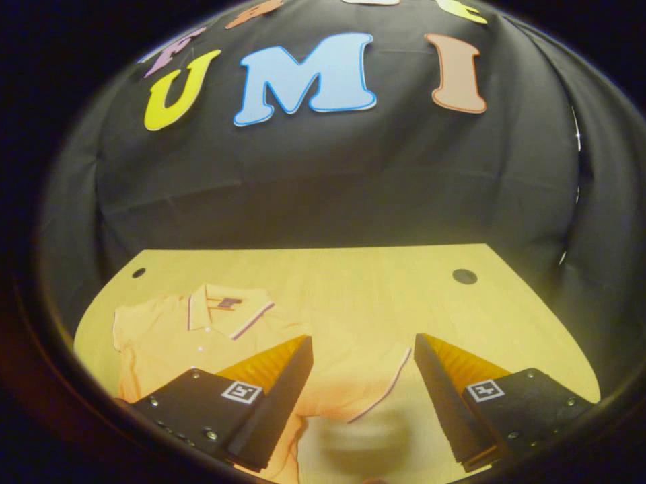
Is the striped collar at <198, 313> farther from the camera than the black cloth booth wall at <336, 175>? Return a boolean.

False

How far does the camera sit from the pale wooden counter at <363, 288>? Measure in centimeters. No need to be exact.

37 cm

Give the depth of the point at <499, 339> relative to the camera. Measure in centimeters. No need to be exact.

21 cm

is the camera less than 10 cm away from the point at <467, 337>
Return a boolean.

False

